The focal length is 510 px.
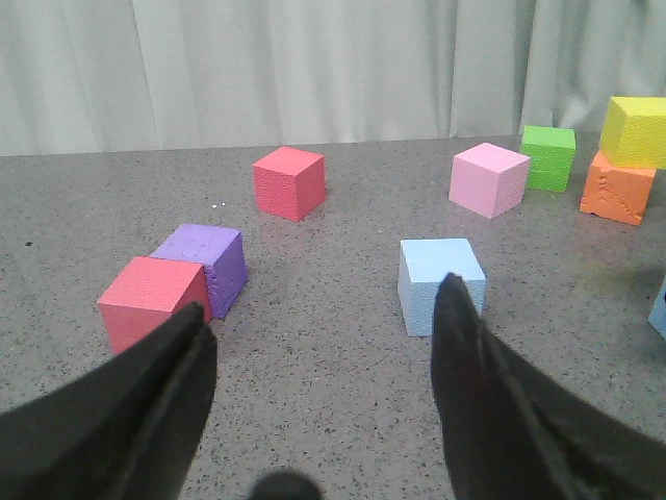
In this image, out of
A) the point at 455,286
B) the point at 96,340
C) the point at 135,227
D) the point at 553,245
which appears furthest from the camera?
the point at 135,227

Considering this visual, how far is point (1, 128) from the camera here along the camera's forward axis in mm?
759

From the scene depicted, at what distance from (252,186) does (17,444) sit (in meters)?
0.62

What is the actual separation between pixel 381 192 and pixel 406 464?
37.4 cm

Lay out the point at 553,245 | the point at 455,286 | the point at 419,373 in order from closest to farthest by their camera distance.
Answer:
the point at 455,286, the point at 419,373, the point at 553,245

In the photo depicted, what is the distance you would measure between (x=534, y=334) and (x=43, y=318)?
43.2cm

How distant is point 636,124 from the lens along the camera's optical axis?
0.53 meters

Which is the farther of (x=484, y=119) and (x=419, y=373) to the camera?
(x=484, y=119)

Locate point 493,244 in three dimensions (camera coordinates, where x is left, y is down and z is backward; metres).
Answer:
(-0.171, 0.018, -0.546)

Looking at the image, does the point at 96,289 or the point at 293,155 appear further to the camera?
the point at 293,155

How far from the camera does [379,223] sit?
58.7 cm

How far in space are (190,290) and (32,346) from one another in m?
0.15

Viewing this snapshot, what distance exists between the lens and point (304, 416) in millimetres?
368

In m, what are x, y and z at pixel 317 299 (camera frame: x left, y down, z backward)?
(0.015, 0.068, -0.476)

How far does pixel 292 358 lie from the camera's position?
41.4 centimetres

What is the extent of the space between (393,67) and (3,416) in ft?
2.40

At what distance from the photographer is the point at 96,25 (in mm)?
689

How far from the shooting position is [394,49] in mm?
726

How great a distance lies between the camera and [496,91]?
29.84 inches

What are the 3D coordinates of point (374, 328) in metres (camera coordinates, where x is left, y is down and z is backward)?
(-0.035, 0.088, -0.441)

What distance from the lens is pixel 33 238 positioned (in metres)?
0.58

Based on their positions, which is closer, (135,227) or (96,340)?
(96,340)

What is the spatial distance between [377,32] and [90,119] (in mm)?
435
